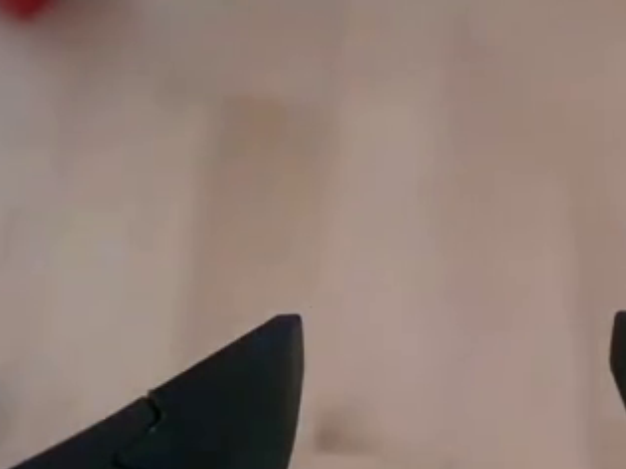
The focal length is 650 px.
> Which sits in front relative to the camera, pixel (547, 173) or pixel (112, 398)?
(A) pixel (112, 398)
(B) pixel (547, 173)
A
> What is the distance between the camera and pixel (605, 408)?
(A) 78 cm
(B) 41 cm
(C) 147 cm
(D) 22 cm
D
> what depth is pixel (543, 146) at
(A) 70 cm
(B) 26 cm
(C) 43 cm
B
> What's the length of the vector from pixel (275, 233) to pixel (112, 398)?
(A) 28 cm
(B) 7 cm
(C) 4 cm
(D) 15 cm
B
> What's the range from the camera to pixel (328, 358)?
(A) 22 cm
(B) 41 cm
A
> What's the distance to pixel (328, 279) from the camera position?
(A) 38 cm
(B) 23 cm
B
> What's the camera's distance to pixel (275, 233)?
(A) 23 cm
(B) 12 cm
A
